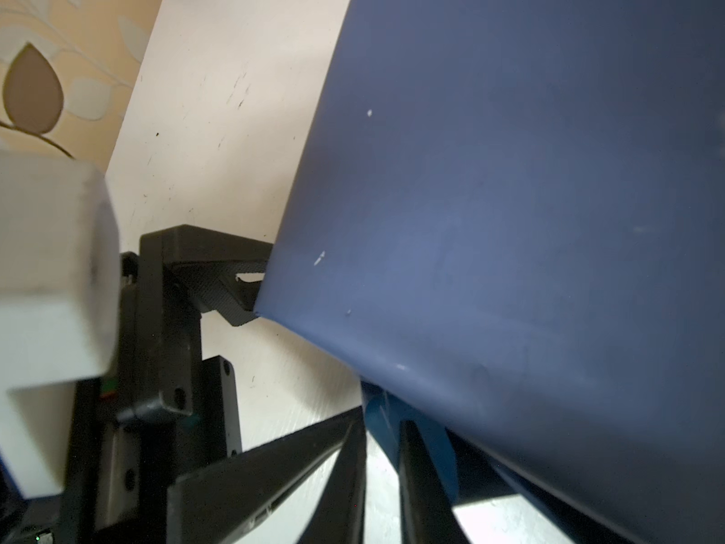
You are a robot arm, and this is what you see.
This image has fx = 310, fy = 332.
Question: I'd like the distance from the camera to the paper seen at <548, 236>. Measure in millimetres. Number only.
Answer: 64

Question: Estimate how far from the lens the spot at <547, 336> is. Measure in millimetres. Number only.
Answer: 60

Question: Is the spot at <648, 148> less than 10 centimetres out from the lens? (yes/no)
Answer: Yes

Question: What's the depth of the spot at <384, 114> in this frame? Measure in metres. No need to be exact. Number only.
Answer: 0.10

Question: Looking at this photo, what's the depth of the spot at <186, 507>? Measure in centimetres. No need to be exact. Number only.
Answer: 9

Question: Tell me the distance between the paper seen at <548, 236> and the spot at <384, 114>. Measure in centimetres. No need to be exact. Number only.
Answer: 6

